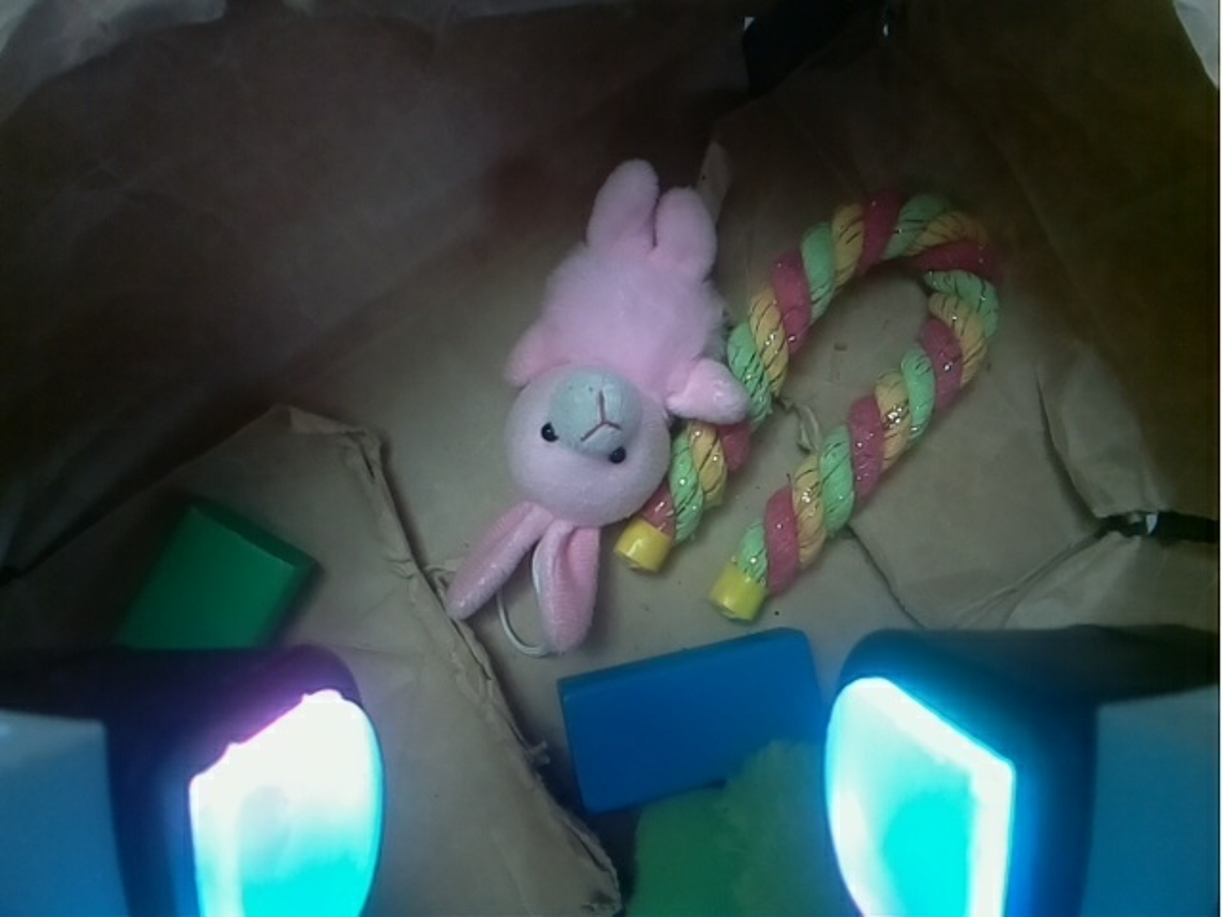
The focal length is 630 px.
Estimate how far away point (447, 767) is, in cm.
15.0
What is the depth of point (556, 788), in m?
0.151
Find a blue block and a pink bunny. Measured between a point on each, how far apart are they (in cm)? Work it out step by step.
Blue block: pixel (659, 726), depth ≈ 14.7 cm
Pink bunny: pixel (621, 344), depth ≈ 14.0 cm
Gap in the image plane ≈ 8.9 cm
Depth gap = 14.7 - 14.0 = 0.7 cm
Total distance = √(gap in the image plane² + depth gap²) = √(8.9² + 0.7²) = 8.9 cm
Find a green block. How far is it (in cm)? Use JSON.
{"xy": [222, 583], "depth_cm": 15.0}
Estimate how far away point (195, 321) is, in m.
0.143
